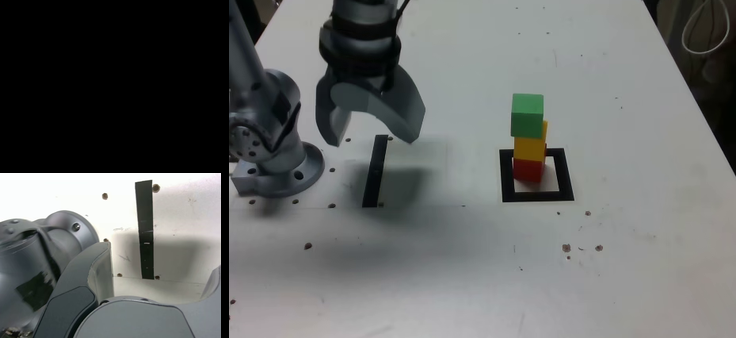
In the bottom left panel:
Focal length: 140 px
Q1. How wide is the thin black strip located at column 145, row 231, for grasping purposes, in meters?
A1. 0.019

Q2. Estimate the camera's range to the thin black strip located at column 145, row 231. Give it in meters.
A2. 0.186

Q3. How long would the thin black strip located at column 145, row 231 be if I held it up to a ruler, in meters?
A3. 0.148

